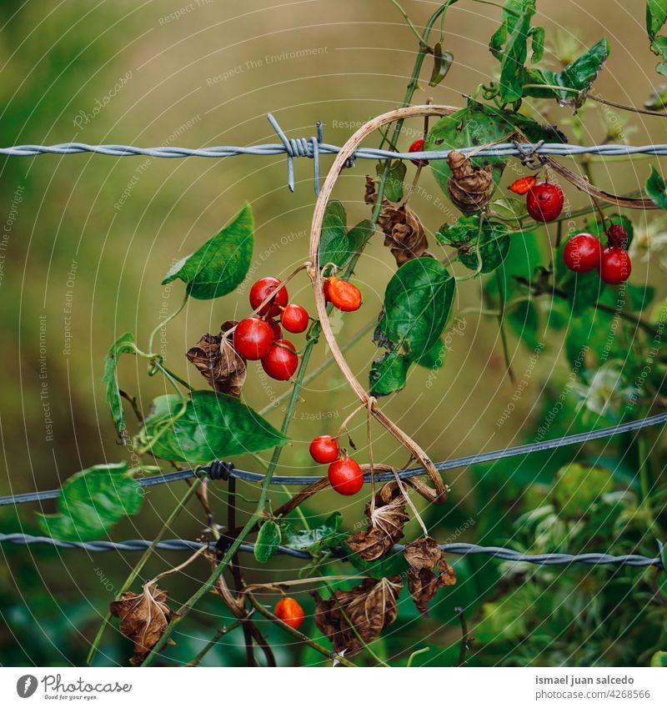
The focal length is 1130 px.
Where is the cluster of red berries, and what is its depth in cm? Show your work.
Location: (270, 330)
Opposite edges: (269, 278), (272, 378)
Size in pixels = sqrt((272 - 269)**2 + (378 - 278)**2) = 100 px
Actual size ~ 4.1 cm
Distance = focal length * actual size / size in pixels = 1130 * 4.1 / 100 = 46.3 cm
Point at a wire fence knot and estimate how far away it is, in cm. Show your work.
Location: (299, 151)
Opposite edges: (272, 113), (318, 193)
Size in pixels = sqrt((318 - 272)**2 + (193 - 113)**2) = 92 px
Actual size ~ 3.8 cm
Distance = focal length * actual size / size in pixels = 1130 * 3.8 / 92 = 46.7 cm
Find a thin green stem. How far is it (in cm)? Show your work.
Location: (142, 564)
Opposite edges: (86, 662), (198, 477)
Size in pixels = sqrt((198 - 86)**2 + (662 - 477)**2) = 216 px
Actual size ~ 9.4 cm
Distance = focal length * actual size / size in pixels = 1130 * 9.4 / 216 = 49.2 cm
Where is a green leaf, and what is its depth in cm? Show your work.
Location: (204, 428)
Opposite edges: (142, 428), (286, 438)
Size in pixels = sqrt((286 - 142)**2 + (438 - 428)**2) = 144 px
Actual size ~ 6.0 cm
Distance = focal length * actual size / size in pixels = 1130 * 6.0 / 144 = 47.1 cm
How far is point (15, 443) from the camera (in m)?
0.570
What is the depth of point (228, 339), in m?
0.456
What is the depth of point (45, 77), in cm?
57.2
